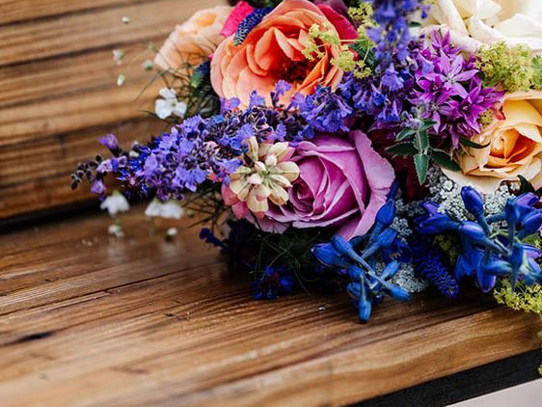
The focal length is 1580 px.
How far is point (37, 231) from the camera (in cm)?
92.2
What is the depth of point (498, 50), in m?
0.739
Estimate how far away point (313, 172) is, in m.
0.745
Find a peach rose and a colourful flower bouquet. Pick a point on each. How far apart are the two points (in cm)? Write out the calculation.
Peach rose: at (281, 53), depth ≈ 77.9 cm
Colourful flower bouquet: at (420, 100), depth ≈ 72.9 cm
Difference across the image ≈ 7.1 cm
Depth difference = 77.9 - 72.9 = 5.0 cm
Distance = √(difference across the image² + depth difference²) = √(7.1² + 5.0²) = 8.7 cm
